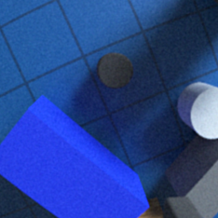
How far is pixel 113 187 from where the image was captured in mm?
176

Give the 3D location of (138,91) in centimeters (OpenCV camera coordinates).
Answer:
(2.3, -1.3, 21.8)

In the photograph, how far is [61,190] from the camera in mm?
174

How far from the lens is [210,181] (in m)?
0.184

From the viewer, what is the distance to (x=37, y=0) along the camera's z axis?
0.198 meters

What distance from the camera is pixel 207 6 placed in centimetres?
20.7

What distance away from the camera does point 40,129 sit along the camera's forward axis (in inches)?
6.49

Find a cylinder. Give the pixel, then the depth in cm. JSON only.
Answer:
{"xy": [115, 70], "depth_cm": 19.0}

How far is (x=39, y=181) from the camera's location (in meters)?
0.172

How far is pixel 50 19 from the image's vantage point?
7.96 inches

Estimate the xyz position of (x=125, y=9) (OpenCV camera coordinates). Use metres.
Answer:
(0.013, -0.075, 0.204)

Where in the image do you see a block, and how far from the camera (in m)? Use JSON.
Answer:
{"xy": [70, 173], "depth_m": 0.172}
